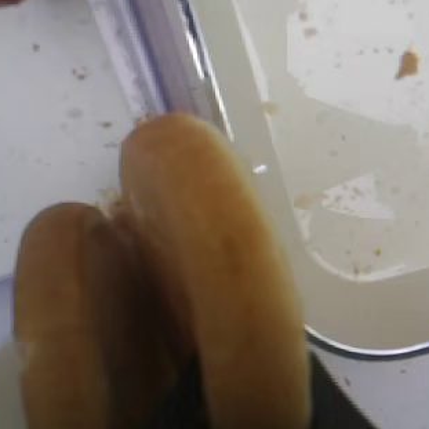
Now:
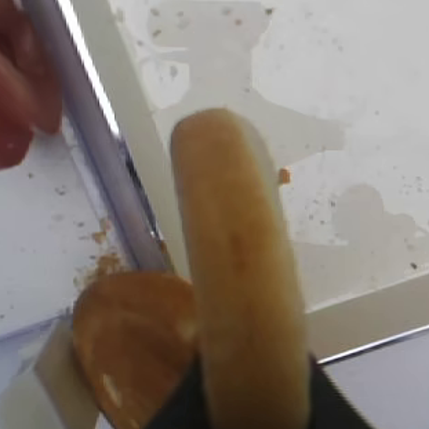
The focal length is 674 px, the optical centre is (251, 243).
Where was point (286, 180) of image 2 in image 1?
[410, 69]
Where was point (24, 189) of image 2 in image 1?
[26, 68]
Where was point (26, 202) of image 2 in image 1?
[30, 87]
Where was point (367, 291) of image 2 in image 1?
out of view
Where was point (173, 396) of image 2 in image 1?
on the gripper
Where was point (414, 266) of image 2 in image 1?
out of view
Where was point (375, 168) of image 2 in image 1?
out of view
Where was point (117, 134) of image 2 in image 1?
out of view
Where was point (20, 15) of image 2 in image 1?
out of view
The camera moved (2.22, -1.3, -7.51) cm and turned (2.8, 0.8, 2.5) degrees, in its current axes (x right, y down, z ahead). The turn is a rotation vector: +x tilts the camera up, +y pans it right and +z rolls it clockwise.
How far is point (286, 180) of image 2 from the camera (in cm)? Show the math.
Match in image 1: (410, 69)
Lens distortion: small
Without the rotation = (410, 69) rotated by (-2.8, -0.8, -2.5) degrees = (391, 98)
Disparity in x = 391 - 286 = 105 px
Pixels from centre = 391 - 251 = 140 px
Depth = (focal length * move right - pixels from centre * move ahead) / disparity = (674 * 2.22 - 140 * (-7.51)) / 105 = (1496.28 - (-1051.4)) / 105 = 2547.68 / 105 = 24.3 cm
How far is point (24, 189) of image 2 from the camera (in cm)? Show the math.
Match in image 1: (26, 68)
Lens distortion: small
Without the rotation = (26, 68) rotated by (-2.8, -0.8, -2.5) degrees = (11, 112)
Disparity in y = 112 - 189 = -77 px
Pixels from centre = 112 - 243 = -131 px
Depth = (focal length * move down - pixels from centre * move ahead) / disparity = (674 * (-1.3) - (-131) * (-7.51)) / (-77) = (-876.2 - 983.81) / (-77) = -1860.01 / (-77) = 24.2 cm
